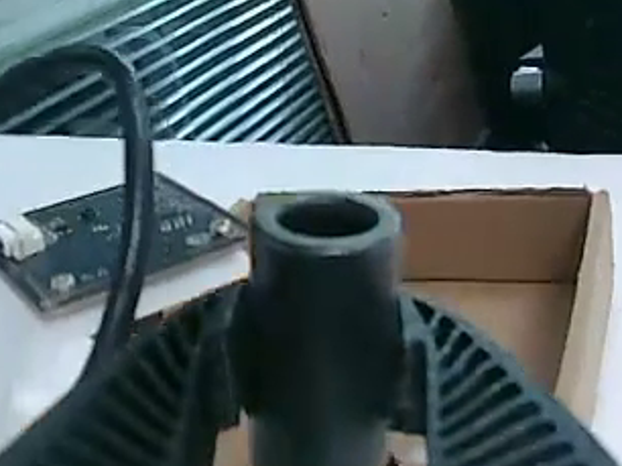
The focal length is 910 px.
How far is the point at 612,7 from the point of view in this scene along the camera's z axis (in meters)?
0.71

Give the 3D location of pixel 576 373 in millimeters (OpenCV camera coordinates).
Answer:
(74, 39, 255)

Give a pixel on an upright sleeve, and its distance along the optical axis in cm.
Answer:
(324, 263), 11.0 cm

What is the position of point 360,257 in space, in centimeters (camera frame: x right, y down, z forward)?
(0.6, 0.3, 11.1)

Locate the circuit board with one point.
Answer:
(96, 239)

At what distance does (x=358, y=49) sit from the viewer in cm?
108.9

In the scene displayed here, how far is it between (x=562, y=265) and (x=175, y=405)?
279 mm

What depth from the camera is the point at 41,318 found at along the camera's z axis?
1.334 feet

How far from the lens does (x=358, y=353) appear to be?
0.12 metres

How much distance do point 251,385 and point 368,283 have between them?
0.076 ft

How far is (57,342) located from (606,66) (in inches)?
20.63

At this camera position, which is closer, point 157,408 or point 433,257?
point 157,408

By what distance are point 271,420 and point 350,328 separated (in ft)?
0.06

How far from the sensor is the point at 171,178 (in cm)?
51.7

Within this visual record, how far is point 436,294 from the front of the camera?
1.230ft

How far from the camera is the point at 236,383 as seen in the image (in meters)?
0.12

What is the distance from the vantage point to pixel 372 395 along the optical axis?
4.75 inches

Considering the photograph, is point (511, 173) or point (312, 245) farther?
point (511, 173)
